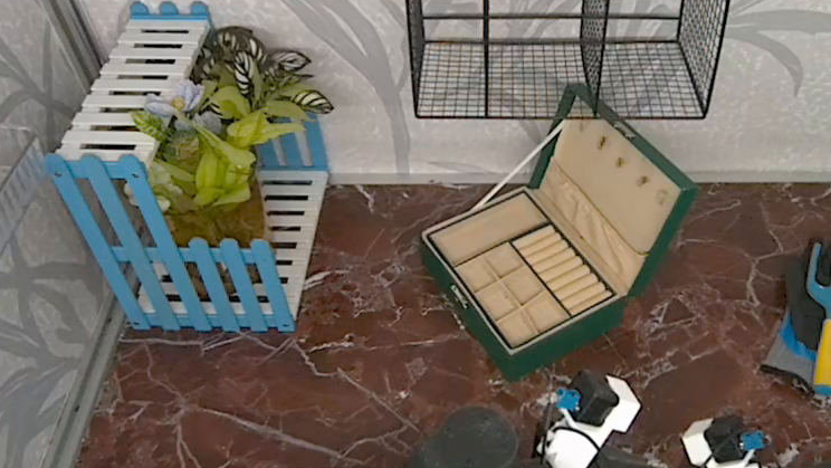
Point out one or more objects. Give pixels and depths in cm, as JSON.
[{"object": "green jewelry box beige lining", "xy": [533, 271], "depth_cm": 105.2}, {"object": "artificial green plant", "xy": [203, 135], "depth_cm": 89.9}, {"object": "grey black garden glove", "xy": [791, 360], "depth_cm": 103.0}, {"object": "blue white picket fence planter", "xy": [103, 170], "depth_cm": 86.4}]
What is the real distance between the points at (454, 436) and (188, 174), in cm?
58.4
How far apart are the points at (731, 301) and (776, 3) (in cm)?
39.0
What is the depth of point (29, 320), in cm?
99.2
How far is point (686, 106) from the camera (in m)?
0.916
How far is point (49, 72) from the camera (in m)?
1.030
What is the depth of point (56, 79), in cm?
104.1
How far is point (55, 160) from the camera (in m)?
0.865
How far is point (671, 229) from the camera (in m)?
0.970
